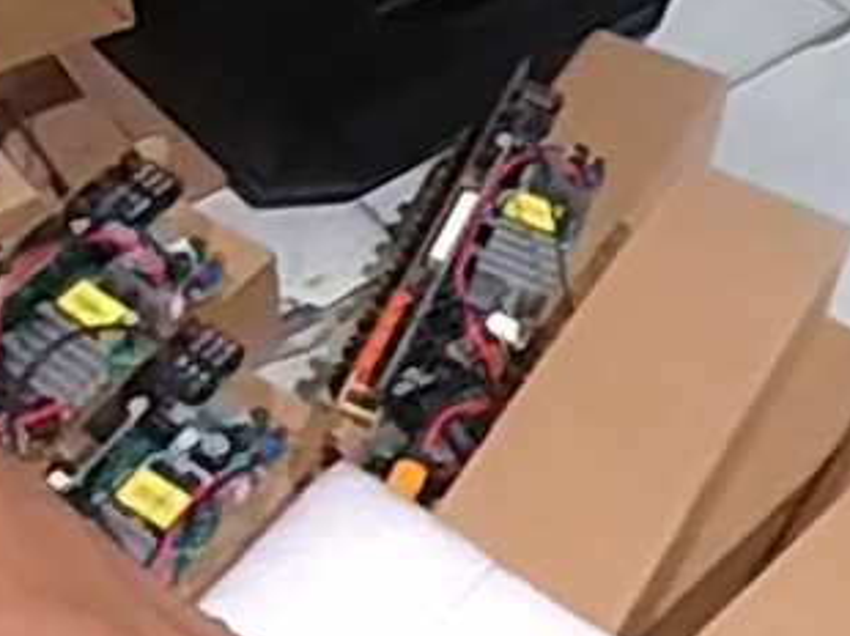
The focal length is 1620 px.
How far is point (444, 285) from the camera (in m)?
0.806
